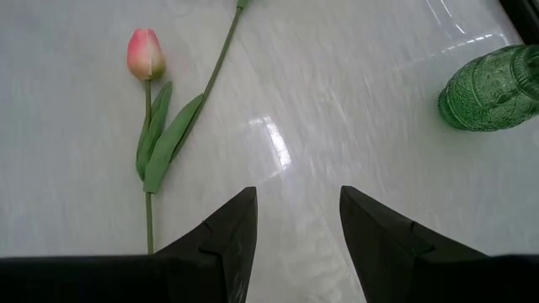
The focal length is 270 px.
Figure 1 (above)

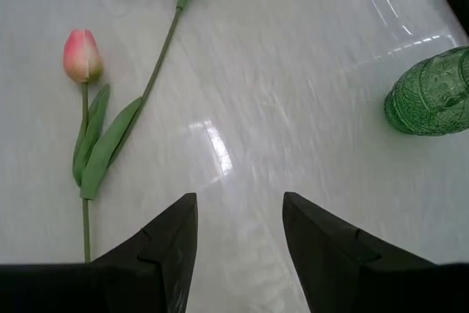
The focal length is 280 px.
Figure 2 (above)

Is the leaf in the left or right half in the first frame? Left
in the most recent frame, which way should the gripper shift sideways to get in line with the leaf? Left
